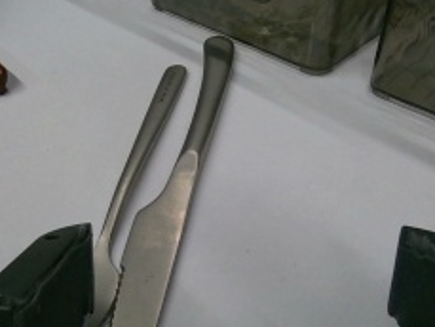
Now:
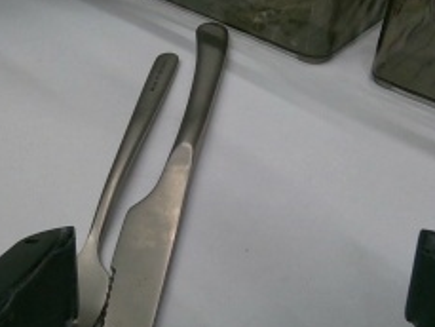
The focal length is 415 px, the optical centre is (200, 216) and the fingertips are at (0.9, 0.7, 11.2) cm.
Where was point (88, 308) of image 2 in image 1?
[101, 303]
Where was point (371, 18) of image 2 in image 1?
[370, 31]
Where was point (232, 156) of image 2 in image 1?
[235, 163]
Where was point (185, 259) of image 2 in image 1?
[189, 259]
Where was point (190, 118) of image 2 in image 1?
[196, 127]
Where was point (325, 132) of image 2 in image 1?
[324, 140]
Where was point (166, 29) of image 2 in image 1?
[175, 42]
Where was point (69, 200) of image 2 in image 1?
[82, 203]
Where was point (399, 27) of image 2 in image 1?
[396, 42]
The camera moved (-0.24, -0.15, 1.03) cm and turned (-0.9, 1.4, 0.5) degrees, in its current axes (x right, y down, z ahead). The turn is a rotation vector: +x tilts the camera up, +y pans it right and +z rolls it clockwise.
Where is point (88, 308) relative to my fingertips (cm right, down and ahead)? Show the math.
Same point in image 1: (101, 303)
Lens distortion: small, but there's too little parallax to triangulate reliably
Depth by eye ≈ 13.5 cm
Right of the camera = (x - centre x) · depth / focal length = (88 - 200) · 13.5 / 415 = -3.6 cm
Down from the camera = (y - centre y) · depth / focal length = (308 - 216) · 13.5 / 415 = 3.0 cm
From the fingertips = (right, down, depth) - fingertips = (-3.6, 3.0, 13.5) - (0.9, 0.7, 11.2) = (-4.5, 2.3, 2.3) cm
Between the fingers? no
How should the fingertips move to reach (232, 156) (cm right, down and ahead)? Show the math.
Same point in image 1: (235, 163)
Lens distortion: small
Without the rotation = (235, 163) rotated by (0.9, -1.4, -0.5) degrees = (224, 156)
Disparity in x = 224 - 232 = -8 px, too small to triangulate
Depth by eye ≈ 17.3 cm
Right of the camera = (x - centre x) · depth / focal length = (232 - 200) · 17.3 / 415 = 1.3 cm
Down from the camera = (y - centre y) · depth / focal length = (156 - 216) · 17.3 / 415 = -2.5 cm
From the fingertips = (right, down, depth) - fingertips = (1.3, -2.5, 17.3) - (0.9, 0.7, 11.2) = (0.4, -3.2, 6.1) cm
Between the fingers? no
